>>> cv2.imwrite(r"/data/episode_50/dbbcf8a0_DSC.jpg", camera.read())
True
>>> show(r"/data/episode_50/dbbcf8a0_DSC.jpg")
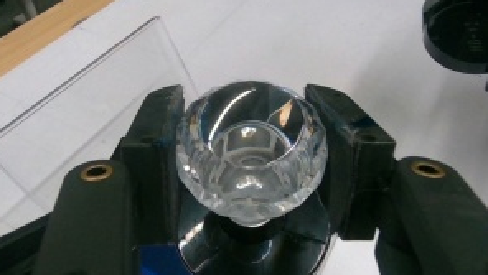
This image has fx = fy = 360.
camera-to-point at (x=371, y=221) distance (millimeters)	89
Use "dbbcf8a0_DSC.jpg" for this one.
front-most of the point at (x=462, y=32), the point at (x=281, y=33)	point at (x=462, y=32)
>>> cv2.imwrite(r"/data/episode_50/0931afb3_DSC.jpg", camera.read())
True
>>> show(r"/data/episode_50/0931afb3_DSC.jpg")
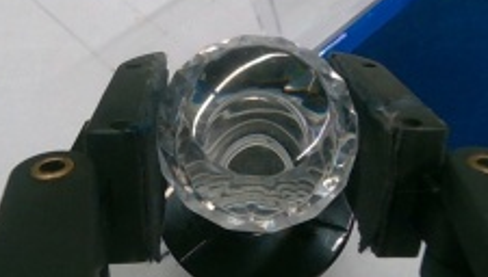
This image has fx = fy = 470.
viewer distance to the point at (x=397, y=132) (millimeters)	80
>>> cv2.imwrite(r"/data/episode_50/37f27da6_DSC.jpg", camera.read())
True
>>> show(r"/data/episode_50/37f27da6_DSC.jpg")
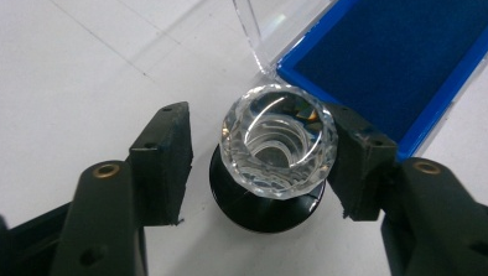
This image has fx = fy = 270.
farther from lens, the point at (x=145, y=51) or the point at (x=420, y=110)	point at (x=145, y=51)
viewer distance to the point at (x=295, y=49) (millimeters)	151
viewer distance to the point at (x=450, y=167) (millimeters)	145
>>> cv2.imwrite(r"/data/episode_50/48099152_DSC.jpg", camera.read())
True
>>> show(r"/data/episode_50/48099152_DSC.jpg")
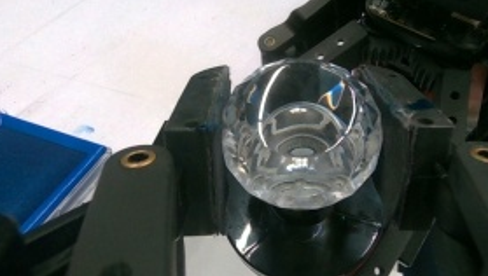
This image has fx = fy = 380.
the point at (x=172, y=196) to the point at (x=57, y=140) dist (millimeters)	216
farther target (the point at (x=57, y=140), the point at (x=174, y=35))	point at (x=174, y=35)
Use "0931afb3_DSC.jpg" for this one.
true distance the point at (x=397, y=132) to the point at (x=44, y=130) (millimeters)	153
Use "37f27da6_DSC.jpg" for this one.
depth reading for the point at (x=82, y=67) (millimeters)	169
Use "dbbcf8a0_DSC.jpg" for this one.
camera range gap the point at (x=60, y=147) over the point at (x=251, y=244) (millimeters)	104
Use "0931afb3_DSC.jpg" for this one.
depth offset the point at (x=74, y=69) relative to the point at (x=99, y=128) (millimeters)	126
